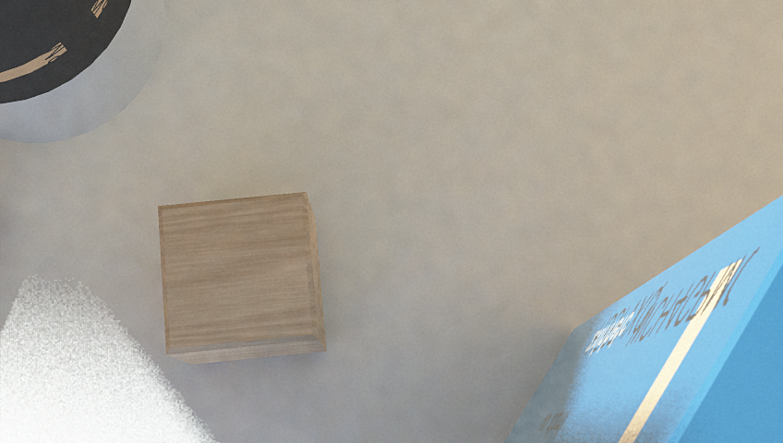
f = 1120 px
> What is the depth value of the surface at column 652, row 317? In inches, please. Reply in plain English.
Roughly 7.7 in from the viewpoint.
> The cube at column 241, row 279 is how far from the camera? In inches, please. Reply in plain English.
11.5 in.
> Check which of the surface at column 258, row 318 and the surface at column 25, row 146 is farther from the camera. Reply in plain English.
It would be the surface at column 25, row 146.
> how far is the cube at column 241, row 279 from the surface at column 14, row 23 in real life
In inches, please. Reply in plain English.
3.3 in
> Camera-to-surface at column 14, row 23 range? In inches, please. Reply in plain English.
Roughly 10.2 in from the viewpoint.
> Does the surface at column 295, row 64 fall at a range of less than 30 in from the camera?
Yes.
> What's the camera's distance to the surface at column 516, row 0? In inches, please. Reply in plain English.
The depth is 13.7 in.
